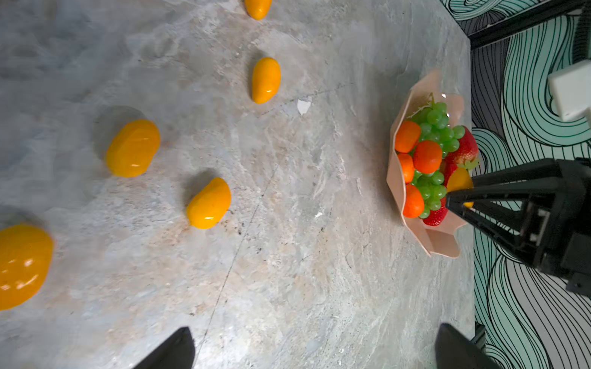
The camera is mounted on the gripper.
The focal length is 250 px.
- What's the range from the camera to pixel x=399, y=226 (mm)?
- 383 mm.
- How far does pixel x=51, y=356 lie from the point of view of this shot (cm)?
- Estimated at 15 cm.
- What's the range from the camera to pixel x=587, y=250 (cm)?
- Close to 15 cm.
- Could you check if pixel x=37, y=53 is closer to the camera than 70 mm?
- No
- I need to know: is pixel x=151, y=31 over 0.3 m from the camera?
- No
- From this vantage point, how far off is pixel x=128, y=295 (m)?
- The depth is 0.18 m.
